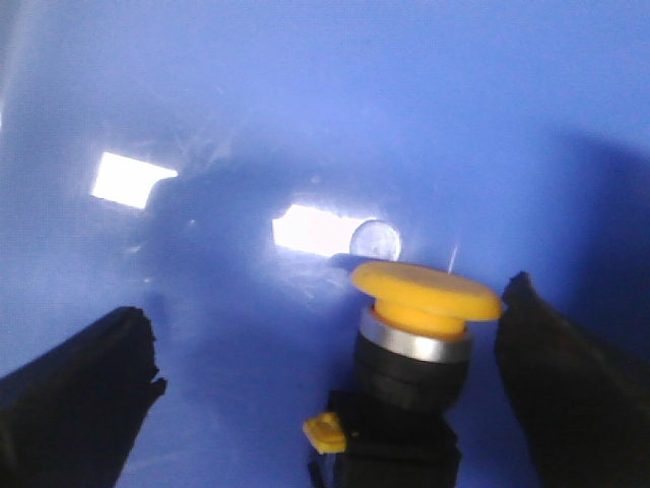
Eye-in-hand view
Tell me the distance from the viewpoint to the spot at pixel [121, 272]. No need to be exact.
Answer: About 14cm.
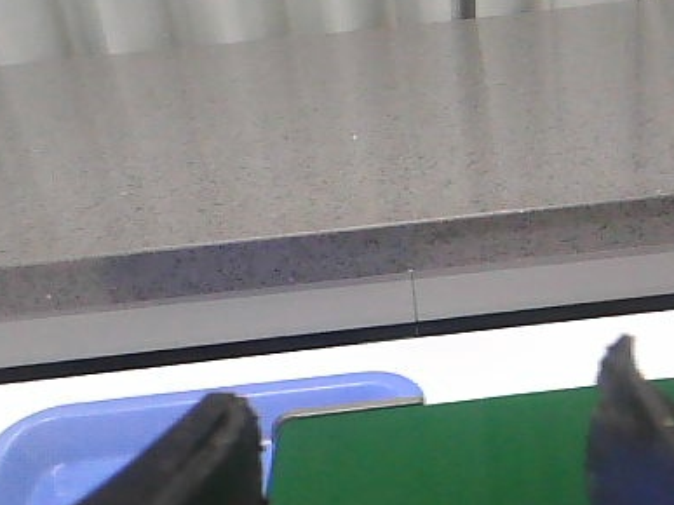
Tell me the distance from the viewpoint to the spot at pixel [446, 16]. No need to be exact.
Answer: About 117cm.
